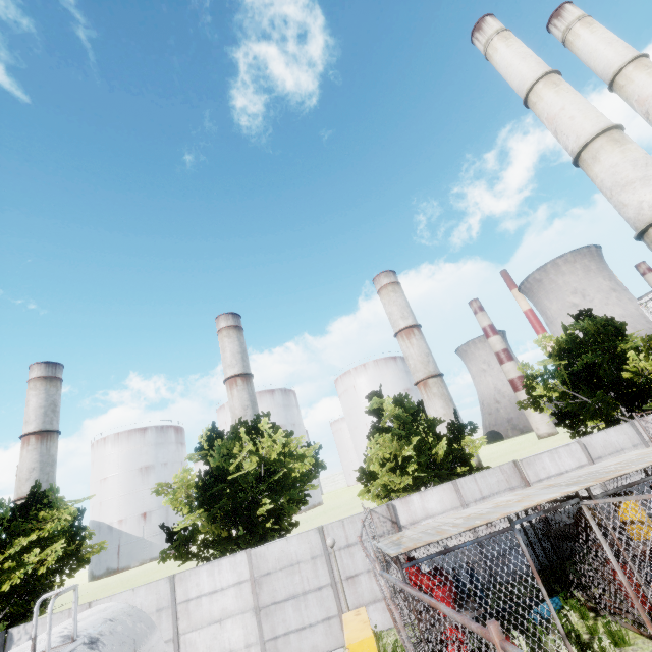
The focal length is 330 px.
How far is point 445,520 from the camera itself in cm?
1063

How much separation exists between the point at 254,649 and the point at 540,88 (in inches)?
1321

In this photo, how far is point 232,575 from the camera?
40.4ft

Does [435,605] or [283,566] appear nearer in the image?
[435,605]

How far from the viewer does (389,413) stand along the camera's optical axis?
16.8 meters

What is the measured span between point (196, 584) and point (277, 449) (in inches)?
238

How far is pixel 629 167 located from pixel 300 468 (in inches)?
958

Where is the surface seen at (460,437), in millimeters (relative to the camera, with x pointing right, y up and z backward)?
(6631, -5480, -16016)

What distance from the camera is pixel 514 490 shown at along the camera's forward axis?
13.5 metres

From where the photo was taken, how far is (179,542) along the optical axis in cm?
1530

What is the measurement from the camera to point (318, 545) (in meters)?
12.6

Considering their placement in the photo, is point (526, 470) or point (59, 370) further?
point (59, 370)

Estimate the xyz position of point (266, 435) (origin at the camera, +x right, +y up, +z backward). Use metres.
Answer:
(-3.20, -5.89, -17.53)

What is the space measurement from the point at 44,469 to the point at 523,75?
84468 mm

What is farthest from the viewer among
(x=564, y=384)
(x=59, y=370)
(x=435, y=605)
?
(x=59, y=370)

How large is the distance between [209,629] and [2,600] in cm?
844

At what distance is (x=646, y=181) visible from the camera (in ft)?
56.9

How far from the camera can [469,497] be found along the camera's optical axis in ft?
44.0

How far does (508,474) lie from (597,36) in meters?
32.1

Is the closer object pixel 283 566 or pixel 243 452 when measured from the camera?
pixel 283 566

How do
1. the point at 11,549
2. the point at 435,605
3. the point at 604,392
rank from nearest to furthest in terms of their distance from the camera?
1. the point at 435,605
2. the point at 11,549
3. the point at 604,392

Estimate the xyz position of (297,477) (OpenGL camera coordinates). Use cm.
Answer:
(-150, -810, -1745)

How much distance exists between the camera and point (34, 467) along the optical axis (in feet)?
188
